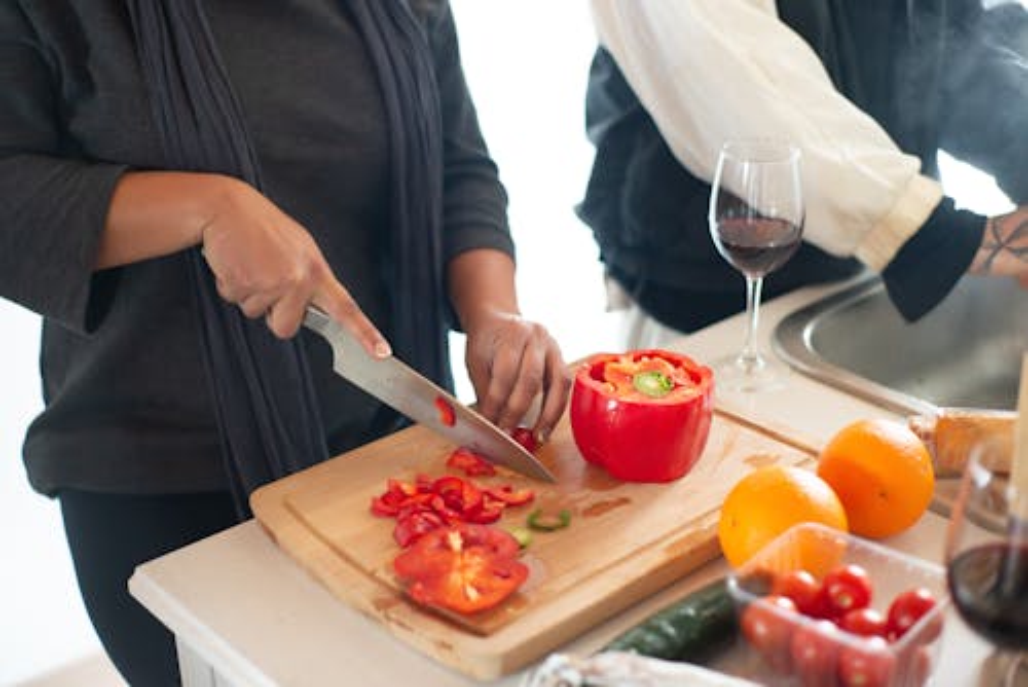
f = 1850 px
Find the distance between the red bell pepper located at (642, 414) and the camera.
~4.0 ft
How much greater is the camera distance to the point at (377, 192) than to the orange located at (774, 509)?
~1.0 ft
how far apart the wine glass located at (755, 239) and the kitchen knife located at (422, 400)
~0.9 ft
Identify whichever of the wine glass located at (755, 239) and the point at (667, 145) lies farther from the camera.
the point at (667, 145)
